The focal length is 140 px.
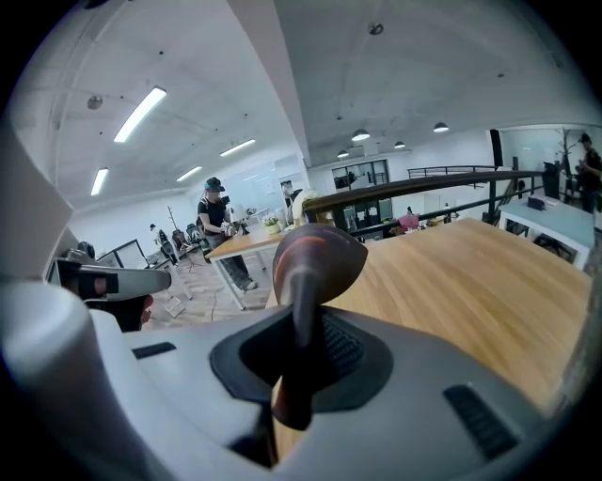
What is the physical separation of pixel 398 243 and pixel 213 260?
149.1cm

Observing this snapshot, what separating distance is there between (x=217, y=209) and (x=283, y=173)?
399.2 centimetres

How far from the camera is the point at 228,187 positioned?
5.085 metres

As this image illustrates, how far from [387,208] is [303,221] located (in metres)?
7.429

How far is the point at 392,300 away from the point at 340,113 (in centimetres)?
534.6

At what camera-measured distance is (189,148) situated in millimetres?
3496

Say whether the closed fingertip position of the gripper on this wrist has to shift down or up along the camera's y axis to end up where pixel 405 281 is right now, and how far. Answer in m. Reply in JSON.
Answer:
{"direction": "down", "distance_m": 0.090}

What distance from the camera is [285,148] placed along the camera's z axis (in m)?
4.554

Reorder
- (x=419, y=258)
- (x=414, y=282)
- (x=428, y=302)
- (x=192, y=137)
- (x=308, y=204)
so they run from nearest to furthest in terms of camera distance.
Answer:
1. (x=428, y=302)
2. (x=414, y=282)
3. (x=419, y=258)
4. (x=308, y=204)
5. (x=192, y=137)

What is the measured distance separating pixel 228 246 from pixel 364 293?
1.377 m

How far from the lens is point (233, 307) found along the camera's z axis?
5.105 ft

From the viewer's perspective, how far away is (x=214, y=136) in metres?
3.558

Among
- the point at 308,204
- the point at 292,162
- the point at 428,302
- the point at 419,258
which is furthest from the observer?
the point at 292,162

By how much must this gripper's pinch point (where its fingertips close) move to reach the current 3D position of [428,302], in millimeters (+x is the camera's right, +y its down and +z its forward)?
(333, 123, 176)

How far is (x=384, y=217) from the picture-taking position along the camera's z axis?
6.918m

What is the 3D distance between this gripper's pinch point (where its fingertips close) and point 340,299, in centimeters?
34.6

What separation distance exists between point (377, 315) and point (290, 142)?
547.2 centimetres

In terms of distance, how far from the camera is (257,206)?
5317 millimetres

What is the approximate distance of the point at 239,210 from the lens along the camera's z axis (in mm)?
1510

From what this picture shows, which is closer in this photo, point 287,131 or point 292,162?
point 287,131

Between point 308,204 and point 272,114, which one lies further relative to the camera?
point 272,114

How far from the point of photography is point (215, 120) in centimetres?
285.4

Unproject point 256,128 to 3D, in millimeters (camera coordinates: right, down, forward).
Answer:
(-1636, -3628, 3900)

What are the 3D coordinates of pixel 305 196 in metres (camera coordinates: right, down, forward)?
(0.000, -0.219, 0.759)

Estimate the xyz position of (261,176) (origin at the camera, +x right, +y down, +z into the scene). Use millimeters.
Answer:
(-1649, -2308, 5012)

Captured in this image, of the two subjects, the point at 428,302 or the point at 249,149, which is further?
the point at 249,149

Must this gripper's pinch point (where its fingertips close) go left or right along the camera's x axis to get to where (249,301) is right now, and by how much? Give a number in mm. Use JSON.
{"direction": "left", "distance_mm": 700}
